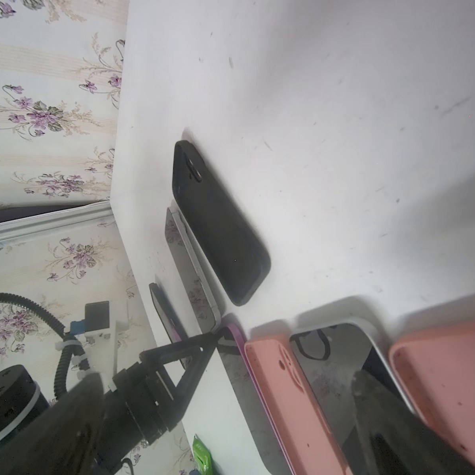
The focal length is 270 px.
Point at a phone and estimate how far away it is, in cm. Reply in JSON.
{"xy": [234, 249], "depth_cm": 23.5}
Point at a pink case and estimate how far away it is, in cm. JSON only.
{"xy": [458, 367], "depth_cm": 11.1}
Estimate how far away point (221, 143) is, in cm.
22.1
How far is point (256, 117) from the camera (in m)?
0.18
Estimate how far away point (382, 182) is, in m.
0.12
